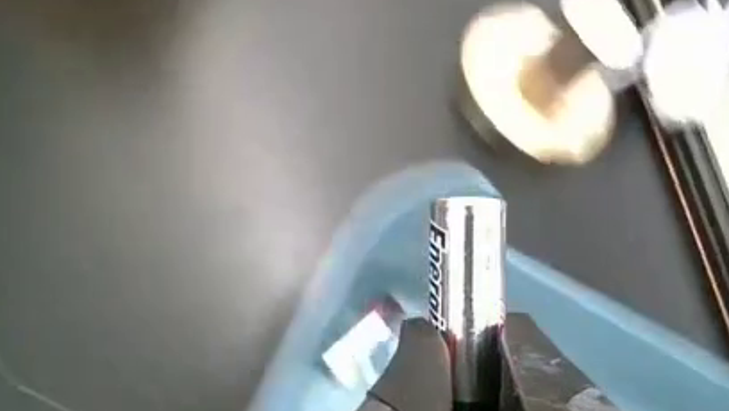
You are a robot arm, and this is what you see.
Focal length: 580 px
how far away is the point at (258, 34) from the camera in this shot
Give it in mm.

357 mm

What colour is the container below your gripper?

The container is light blue.

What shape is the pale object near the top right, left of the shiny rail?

Round, like a disc

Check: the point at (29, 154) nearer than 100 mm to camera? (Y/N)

N

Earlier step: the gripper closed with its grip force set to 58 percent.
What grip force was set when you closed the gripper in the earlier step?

The grip force was set to 58 percent.

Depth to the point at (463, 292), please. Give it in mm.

102 mm

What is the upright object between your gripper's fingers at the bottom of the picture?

It is a battery.

